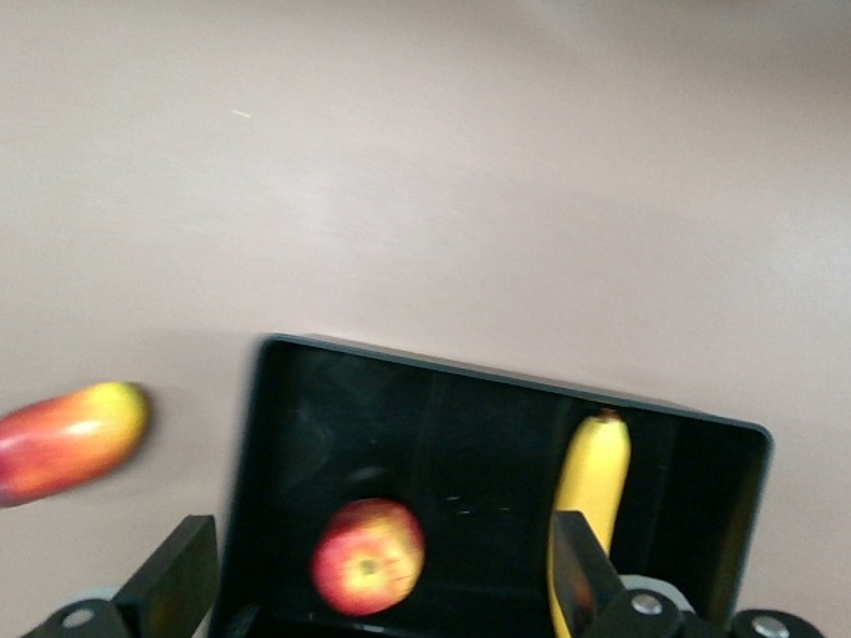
<question>In the actual world, the banana near column 594, row 486 is how far from the box near column 508, row 380, in cm? Digits only.</question>
<answer>10.4</answer>
<question>How wide do my fingers need to spread to hold the red-yellow apple, in cm? Digits only.</question>
<answer>7.1</answer>
<question>Find the distance between the red-yellow apple and the camera. Measure in cm. Digits only.</question>
<answer>37.4</answer>
